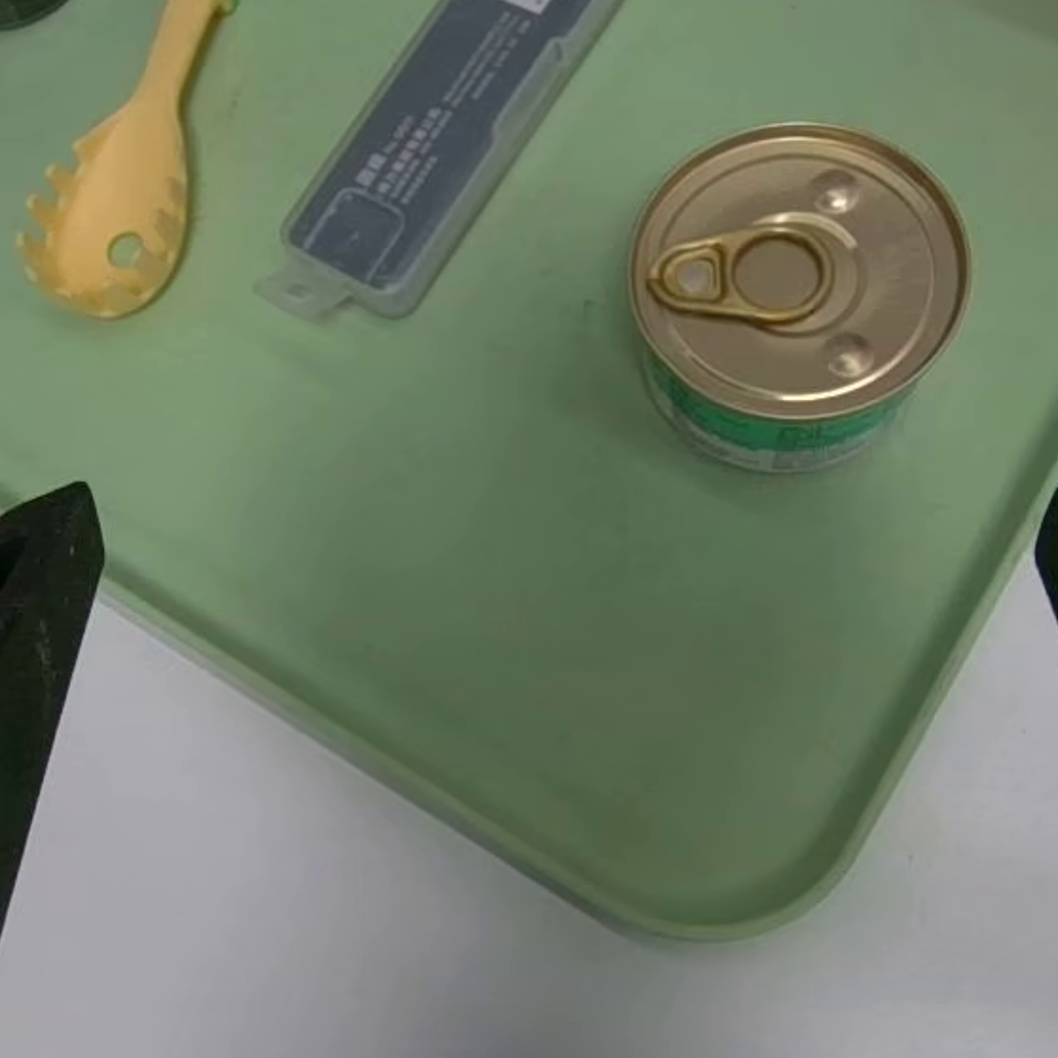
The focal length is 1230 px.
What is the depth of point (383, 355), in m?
0.293
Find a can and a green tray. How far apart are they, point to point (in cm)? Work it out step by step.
Can: pixel (799, 285), depth ≈ 24.6 cm
Green tray: pixel (613, 636), depth ≈ 26.6 cm
Difference across the image ≈ 7.9 cm
Depth difference = 26.6 - 24.6 = 2.0 cm
Total distance = √(difference across the image² + depth difference²) = √(7.9² + 2.0²) = 8.1 cm
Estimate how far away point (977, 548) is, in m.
0.259
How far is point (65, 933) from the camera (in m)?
0.269
